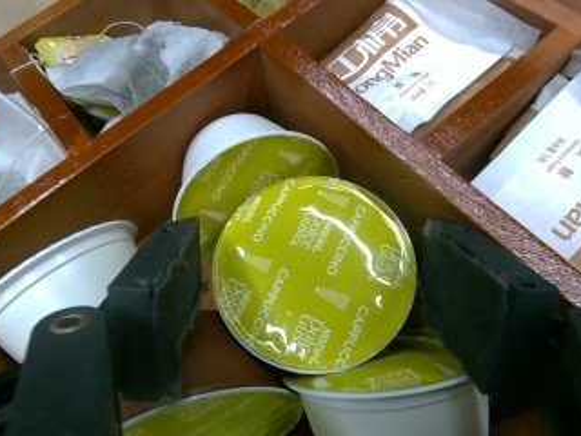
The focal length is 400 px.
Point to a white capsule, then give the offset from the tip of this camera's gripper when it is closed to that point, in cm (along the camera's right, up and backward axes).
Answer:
(51, 280), offset (-6.4, -0.9, 1.6)

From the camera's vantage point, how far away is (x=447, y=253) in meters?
0.080

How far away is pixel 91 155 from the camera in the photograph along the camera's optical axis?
109 mm

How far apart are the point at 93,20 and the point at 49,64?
27 millimetres

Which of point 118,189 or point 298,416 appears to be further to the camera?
point 118,189

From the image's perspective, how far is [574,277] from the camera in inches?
3.38

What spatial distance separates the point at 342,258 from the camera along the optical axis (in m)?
0.100

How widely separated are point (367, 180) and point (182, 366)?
7.1cm

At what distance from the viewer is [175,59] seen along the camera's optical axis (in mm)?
129

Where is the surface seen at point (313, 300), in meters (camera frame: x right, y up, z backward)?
(0.005, -0.020, -0.097)

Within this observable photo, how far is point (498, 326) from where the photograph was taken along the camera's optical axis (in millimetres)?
65

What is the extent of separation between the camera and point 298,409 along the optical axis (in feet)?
0.316

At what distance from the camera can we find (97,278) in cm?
10.1

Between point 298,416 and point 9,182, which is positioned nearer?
point 298,416

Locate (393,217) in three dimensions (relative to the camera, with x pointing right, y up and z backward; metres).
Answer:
(0.025, 0.000, -0.098)

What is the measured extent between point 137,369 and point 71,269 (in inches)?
1.87

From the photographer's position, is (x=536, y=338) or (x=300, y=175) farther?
(x=300, y=175)

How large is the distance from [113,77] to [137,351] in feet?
0.290
